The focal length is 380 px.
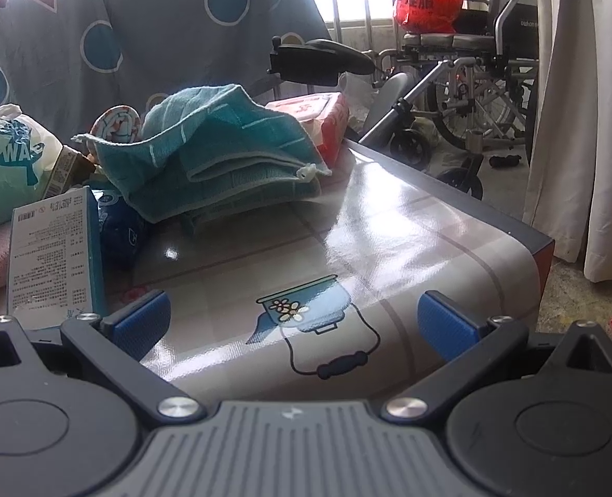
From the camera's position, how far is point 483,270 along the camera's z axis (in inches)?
9.06

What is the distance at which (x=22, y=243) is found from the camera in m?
0.22

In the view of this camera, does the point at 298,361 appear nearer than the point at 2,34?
Yes

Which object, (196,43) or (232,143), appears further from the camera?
(196,43)

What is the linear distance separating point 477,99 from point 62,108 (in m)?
1.56

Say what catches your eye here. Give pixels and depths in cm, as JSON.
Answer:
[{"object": "teal folded towel", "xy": [225, 156], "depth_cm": 29.3}, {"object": "wheelchair", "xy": [470, 68], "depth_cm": 93.3}, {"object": "blue box", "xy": [53, 250], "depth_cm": 21.7}, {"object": "red tissue pack", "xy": [317, 120], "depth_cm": 40.2}]

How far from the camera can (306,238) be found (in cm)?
29.8

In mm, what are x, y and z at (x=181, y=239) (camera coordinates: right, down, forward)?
(-105, -7, 312)

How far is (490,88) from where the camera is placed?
999 millimetres

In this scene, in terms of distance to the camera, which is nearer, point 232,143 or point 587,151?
point 232,143

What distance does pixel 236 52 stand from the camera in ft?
4.68

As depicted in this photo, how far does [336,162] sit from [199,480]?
41.6 cm

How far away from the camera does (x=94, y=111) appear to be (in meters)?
1.34

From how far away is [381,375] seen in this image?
0.19m

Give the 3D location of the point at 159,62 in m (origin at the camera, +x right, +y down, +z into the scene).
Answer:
(-0.595, -0.747, 1.344)

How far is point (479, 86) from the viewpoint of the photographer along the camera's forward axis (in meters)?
0.98

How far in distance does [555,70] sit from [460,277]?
2.540ft

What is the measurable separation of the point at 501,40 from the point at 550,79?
266mm
